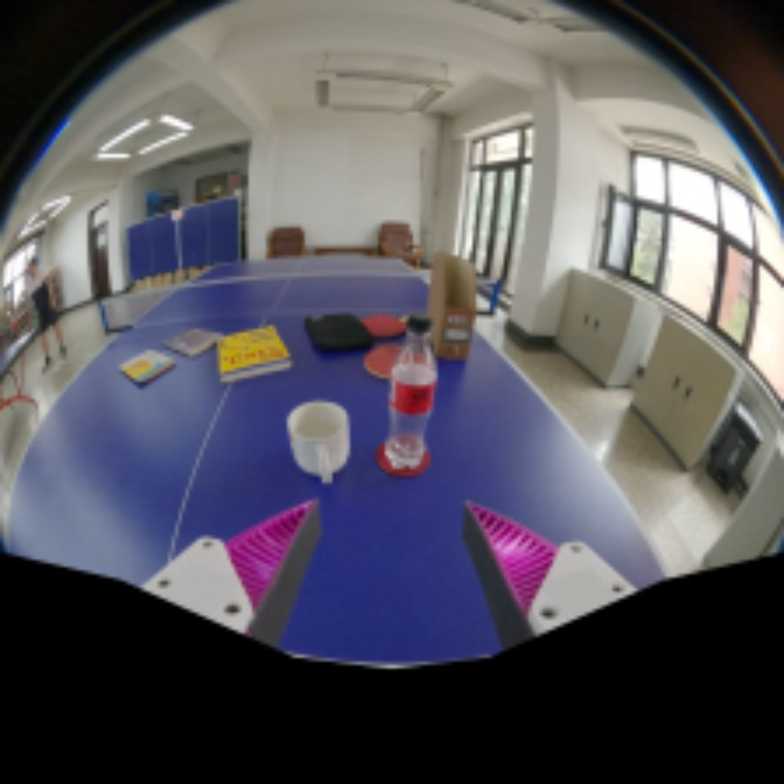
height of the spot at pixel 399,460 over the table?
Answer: 17 millimetres
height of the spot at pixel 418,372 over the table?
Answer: 180 millimetres
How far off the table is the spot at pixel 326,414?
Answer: 70 millimetres
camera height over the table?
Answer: 369 millimetres
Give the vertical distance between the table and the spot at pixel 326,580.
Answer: 0 millimetres
